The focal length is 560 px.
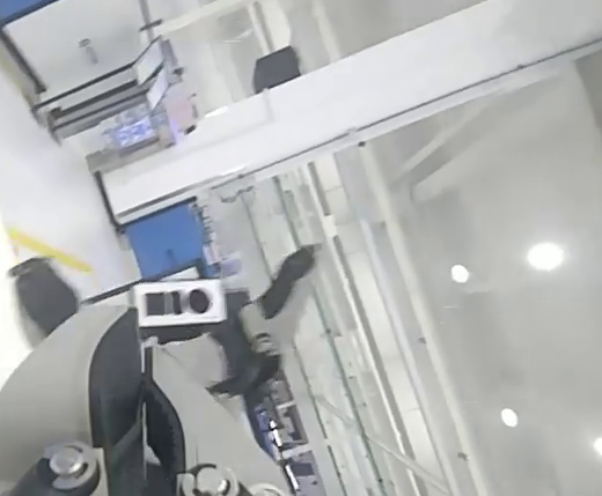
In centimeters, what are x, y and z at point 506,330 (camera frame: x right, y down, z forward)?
(151.0, 67.8, 458.3)

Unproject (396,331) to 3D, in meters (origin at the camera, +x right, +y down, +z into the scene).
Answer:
(0.885, 0.837, 5.450)

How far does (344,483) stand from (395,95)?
362.7 cm

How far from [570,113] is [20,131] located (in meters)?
3.33

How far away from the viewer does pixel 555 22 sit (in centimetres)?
347.5

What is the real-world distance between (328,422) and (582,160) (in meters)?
3.01

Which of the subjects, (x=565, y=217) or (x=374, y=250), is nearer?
(x=565, y=217)

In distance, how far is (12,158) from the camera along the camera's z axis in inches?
105.36

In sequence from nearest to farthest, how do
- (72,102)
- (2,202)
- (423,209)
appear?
1. (2,202)
2. (72,102)
3. (423,209)

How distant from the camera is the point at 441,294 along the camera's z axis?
513.6 centimetres

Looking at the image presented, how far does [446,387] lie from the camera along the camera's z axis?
5.23 metres

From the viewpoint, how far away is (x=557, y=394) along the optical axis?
14.045 feet

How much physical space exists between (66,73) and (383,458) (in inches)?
178.67

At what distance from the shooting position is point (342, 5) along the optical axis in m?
5.34

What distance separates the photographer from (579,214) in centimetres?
396.0

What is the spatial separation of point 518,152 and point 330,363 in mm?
2403

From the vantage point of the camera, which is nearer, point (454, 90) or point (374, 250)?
point (454, 90)

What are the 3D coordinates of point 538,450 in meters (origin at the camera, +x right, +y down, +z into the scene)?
(1.777, 1.596, 4.485)

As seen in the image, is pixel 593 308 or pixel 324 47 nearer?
pixel 593 308

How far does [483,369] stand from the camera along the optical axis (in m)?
4.87

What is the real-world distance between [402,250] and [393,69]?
193.4cm

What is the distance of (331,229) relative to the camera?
562.0 cm

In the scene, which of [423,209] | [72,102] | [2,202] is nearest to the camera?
[2,202]
